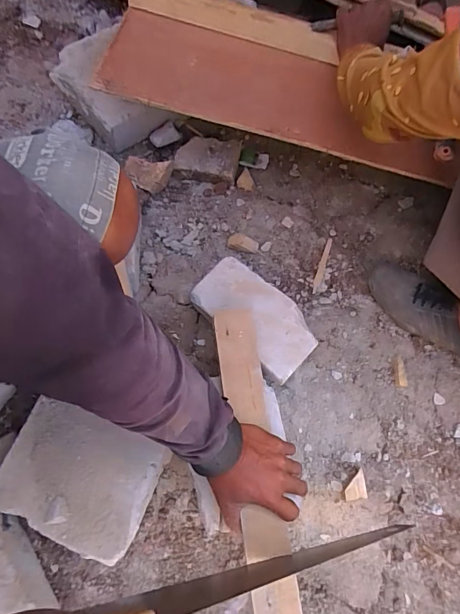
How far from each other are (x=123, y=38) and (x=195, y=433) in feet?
2.19

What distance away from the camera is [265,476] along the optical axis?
450mm

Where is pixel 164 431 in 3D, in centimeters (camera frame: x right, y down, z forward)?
(-6.0, 11.5, 36.4)

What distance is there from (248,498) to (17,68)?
101.7 centimetres

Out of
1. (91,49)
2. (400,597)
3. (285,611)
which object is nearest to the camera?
(285,611)

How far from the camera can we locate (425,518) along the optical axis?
58.4cm

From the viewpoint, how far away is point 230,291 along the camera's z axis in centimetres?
60.6

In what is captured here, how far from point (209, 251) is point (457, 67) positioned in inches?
18.25

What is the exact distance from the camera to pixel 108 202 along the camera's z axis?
283 millimetres

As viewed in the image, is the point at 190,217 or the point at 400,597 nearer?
the point at 400,597

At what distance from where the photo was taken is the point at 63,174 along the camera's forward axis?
271mm

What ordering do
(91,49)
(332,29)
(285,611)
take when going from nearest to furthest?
(285,611) → (332,29) → (91,49)

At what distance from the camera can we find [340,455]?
608 millimetres

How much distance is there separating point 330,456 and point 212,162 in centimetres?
57.5

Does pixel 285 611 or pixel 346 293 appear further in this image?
pixel 346 293

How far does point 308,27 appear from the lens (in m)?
0.70

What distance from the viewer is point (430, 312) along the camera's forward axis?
2.120 ft

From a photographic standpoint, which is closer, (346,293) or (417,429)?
(417,429)

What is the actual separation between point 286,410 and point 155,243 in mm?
378

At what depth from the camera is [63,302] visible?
0.23 meters

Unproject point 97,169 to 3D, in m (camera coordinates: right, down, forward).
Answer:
(-0.093, -0.097, 0.284)

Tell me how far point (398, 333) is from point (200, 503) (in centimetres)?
42.8

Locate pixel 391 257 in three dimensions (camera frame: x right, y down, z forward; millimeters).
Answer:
(300, -91, 727)
